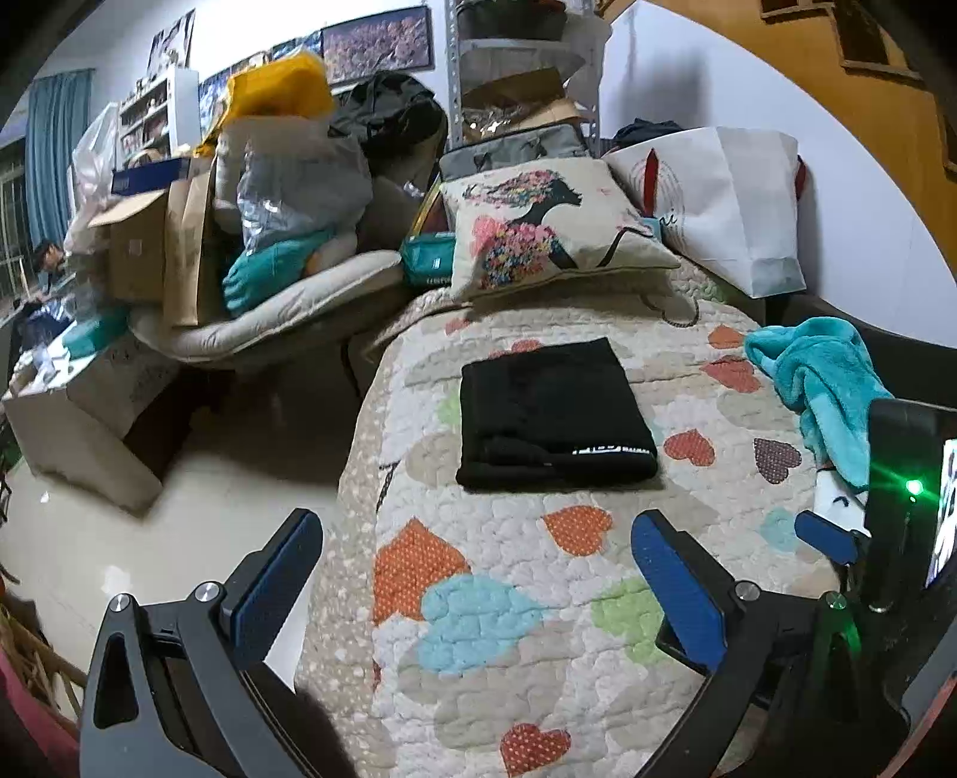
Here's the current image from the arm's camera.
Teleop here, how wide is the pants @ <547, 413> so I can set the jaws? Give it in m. 0.184 meters
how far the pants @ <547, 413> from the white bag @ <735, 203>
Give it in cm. 54.0 centimeters
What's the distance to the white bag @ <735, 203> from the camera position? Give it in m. 0.456 meters
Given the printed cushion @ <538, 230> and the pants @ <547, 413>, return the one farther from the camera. the printed cushion
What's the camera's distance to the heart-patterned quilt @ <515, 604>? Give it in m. 0.248 meters
